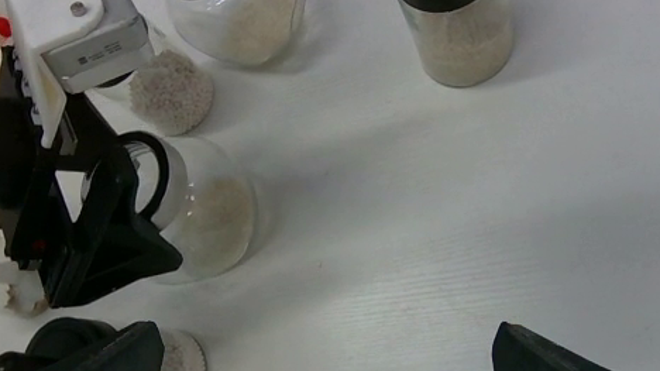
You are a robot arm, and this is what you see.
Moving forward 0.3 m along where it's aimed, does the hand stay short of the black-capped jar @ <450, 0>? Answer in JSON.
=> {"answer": false}
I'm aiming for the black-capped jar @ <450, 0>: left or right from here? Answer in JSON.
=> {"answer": "right"}
